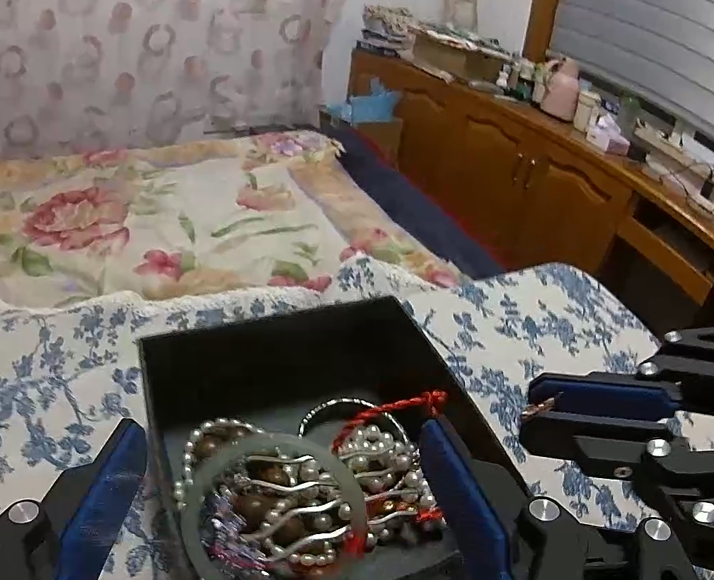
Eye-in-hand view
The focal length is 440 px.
Can you tell how far the blue-flowered cloth at (1, 451) is from the camera? Answer: 155 mm.
Distance from camera to the black box at (285, 351): does it exceed 110 mm? True or false? Answer: True.
How far does the point at (593, 176) lie from the point of view of this shot? Answer: 1182 mm.
depth from camera for the point at (19, 517) Answer: 56 mm.
